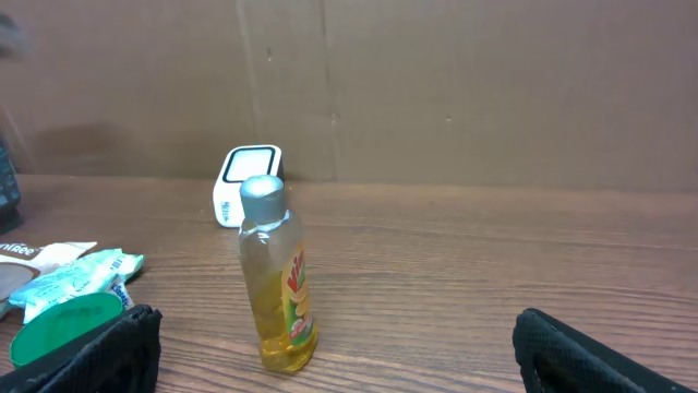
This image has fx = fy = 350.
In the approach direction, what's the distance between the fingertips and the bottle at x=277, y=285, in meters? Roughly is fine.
0.14 m

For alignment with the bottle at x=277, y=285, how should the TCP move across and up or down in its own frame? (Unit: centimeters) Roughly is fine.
5 cm left and 10 cm down

